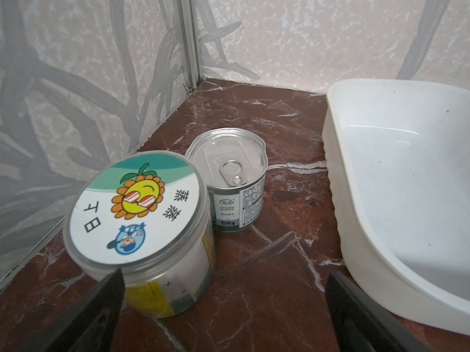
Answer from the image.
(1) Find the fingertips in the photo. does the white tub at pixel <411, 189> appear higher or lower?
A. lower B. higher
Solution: B
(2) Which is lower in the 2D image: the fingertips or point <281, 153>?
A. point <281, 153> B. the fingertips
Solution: B
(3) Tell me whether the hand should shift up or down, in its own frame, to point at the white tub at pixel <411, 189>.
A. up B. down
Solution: B
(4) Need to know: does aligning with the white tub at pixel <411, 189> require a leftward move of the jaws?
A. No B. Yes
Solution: A
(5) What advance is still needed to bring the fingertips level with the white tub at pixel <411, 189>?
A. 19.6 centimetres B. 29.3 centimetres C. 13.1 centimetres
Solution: C
